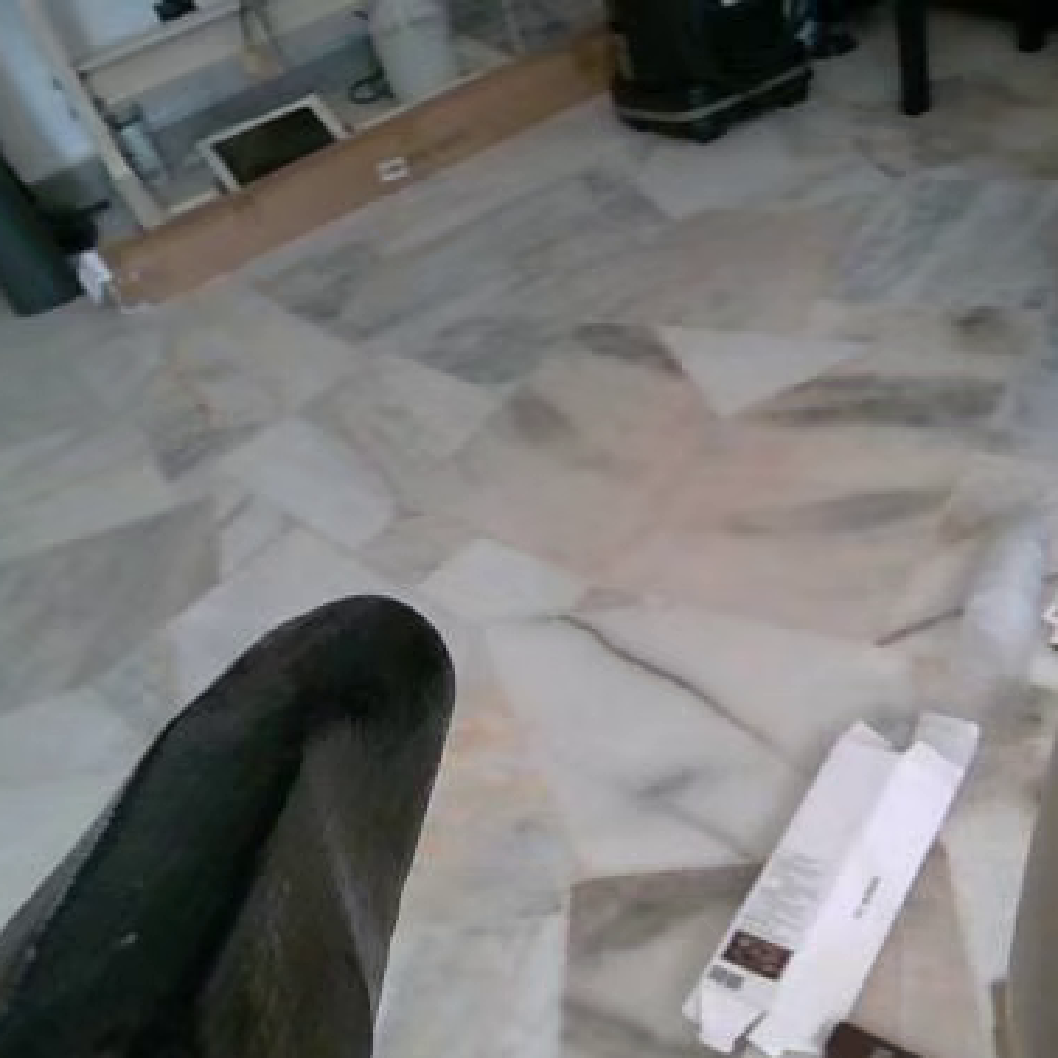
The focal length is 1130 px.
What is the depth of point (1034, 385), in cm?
128.7
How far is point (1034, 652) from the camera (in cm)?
102.5
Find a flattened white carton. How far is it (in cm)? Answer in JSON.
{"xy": [840, 888], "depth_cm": 86.3}
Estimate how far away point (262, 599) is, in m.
1.31
